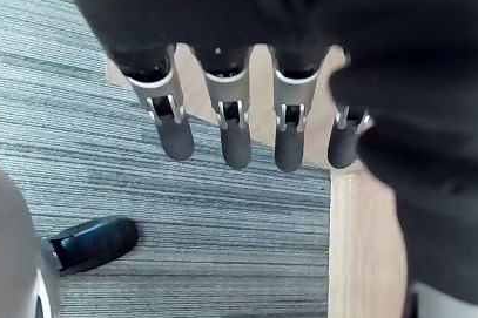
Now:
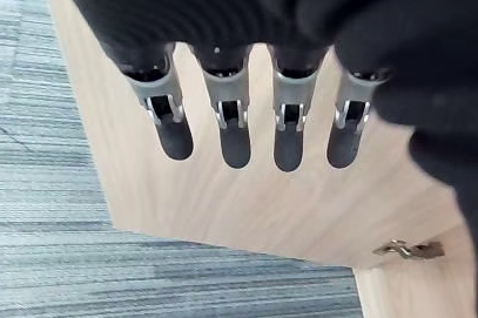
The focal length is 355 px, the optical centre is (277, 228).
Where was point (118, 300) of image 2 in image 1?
[103, 155]
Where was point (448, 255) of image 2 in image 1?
hidden
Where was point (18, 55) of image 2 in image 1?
out of view
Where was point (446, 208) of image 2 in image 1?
hidden
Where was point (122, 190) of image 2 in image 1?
hidden
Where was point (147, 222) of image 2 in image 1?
hidden
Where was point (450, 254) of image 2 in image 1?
hidden
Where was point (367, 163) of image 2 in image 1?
hidden
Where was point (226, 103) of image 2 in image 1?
on the gripper
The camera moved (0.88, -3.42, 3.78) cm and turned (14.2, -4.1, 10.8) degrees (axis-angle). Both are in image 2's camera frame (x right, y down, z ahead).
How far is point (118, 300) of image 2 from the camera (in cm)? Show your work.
In image 1: (103, 155)
Lens distortion: small
Without the rotation = (103, 155) rotated by (-14.2, 4.1, -10.8) degrees = (133, 274)
Disparity in y = 274 - 300 = -26 px
Pixels from centre = 274 - 228 = 46 px
Depth = (focal length * move down - pixels from centre * move ahead) / disparity = (355 * (-3.42) - 46 * 3.78) / (-26) = (-1214.1 - 173.88) / (-26) = -1387.98 / (-26) = 53.4 cm
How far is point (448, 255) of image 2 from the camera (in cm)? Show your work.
In image 1: hidden, so can't triangulate
Depth by eye ≈ 57.9 cm
